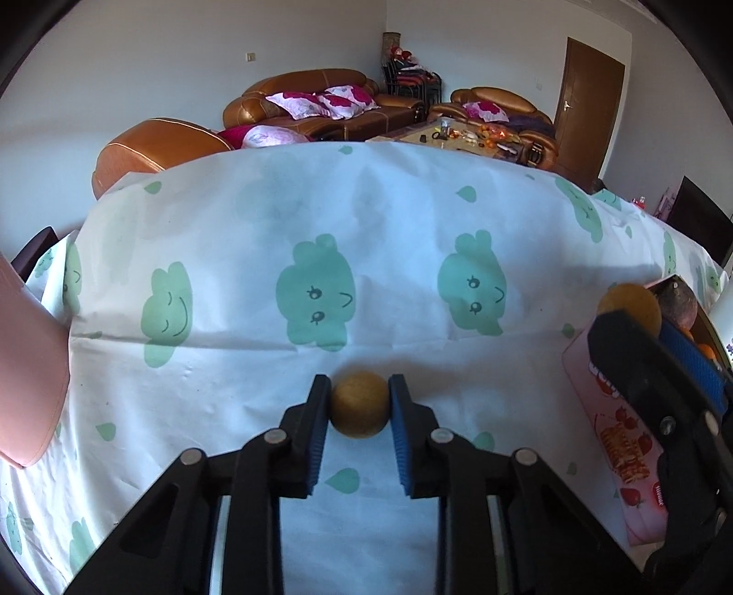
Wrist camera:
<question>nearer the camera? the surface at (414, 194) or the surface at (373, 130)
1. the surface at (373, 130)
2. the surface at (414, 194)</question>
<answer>2.</answer>
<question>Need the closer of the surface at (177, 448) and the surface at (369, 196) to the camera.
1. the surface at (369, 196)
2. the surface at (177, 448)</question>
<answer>2.</answer>
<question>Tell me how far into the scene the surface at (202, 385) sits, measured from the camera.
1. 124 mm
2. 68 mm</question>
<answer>1.</answer>
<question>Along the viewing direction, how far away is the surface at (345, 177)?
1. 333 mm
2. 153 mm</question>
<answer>2.</answer>
